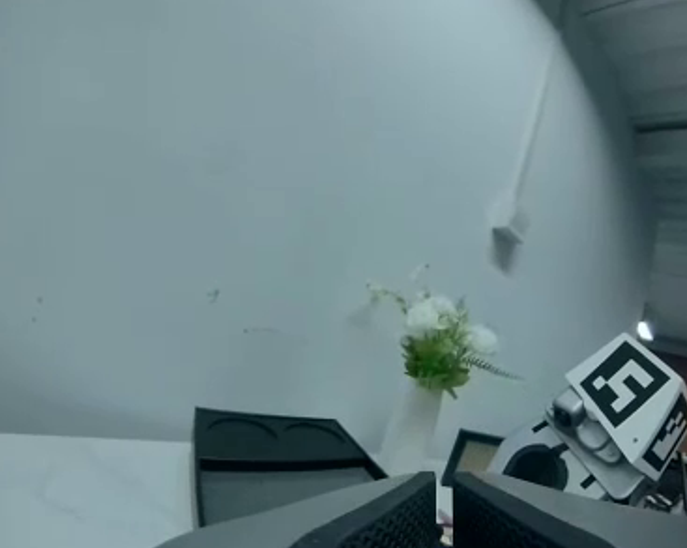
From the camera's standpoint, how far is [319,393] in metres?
0.461

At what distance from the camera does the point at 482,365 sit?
0.361 metres

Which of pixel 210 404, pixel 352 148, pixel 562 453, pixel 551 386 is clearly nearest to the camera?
pixel 562 453

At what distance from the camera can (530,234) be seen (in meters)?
0.683

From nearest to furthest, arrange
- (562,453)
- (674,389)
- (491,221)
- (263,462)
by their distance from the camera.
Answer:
(674,389) < (562,453) < (263,462) < (491,221)

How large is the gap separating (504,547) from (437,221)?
1.824 feet

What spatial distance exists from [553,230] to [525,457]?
813 millimetres

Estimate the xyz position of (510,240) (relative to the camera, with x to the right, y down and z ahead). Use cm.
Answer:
(40.9, -10.2, 63.9)

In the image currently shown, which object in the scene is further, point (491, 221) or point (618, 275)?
point (618, 275)

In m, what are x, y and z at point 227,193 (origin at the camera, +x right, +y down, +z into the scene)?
(-0.163, -0.113, 0.415)

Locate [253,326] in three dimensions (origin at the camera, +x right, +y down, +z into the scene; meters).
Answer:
(-0.134, 0.073, 0.428)

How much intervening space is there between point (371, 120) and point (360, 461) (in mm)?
533

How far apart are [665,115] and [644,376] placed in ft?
6.593

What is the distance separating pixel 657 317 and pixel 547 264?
13.776ft

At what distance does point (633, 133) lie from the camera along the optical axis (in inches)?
43.56

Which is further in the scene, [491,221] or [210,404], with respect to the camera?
[491,221]

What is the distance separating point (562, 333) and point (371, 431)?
802 mm

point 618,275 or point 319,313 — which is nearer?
point 319,313

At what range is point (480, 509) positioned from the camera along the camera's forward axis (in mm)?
63

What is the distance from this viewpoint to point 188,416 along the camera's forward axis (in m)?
0.384

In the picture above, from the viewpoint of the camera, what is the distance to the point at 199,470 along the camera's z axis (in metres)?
0.224

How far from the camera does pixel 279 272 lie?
443 mm

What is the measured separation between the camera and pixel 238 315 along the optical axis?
1.380 feet
